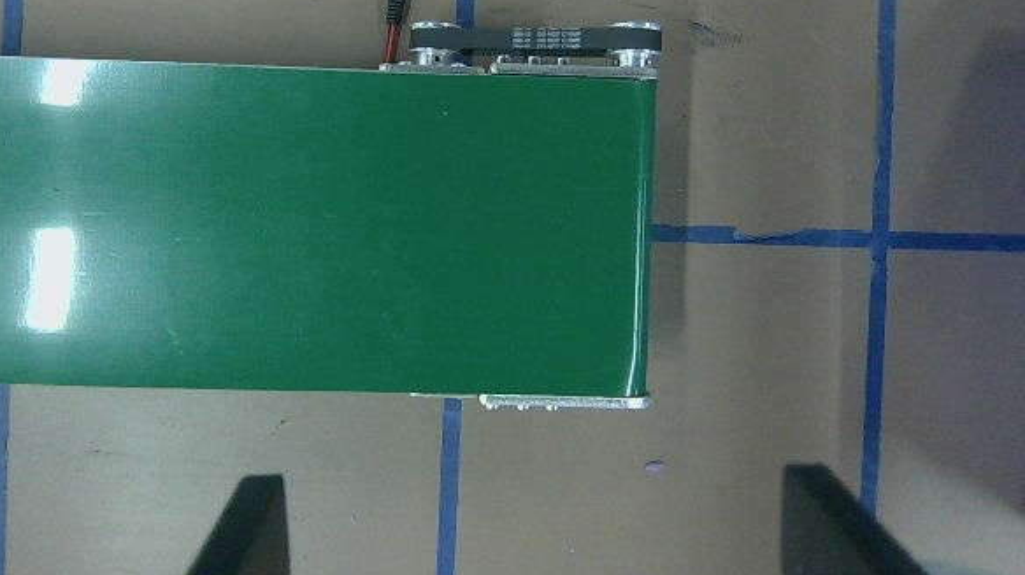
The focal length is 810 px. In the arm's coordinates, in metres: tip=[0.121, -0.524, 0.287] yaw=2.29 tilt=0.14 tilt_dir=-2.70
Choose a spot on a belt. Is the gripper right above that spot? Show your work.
Belt: pixel (271, 225)
Spot straight below the gripper: (477, 331)
Error right in the image ~ -0.095 m
Error up in the image ~ 0.051 m
Image right, in the arm's axes = (cos(yaw), sin(yaw)) = (cos(2.29), sin(2.29)) = (-0.659, 0.752)
Image up, in the arm's axes = (-sin(yaw), cos(yaw)) = (-0.752, -0.659)
Move = error right * image right + error up * image up = -0.095 * (-0.659, 0.752) + 0.051 * (-0.752, -0.659) = (0.024, -0.105) m
New position = tip + move = (0.121, -0.524) + (0.024, -0.105) = (0.145, -0.629) m
Distance to move = sqrt(0.024**2 + (-0.105)**2) = 0.108 m
Lined up (within 0.02 m)? 0.108 >= 0.02, so no
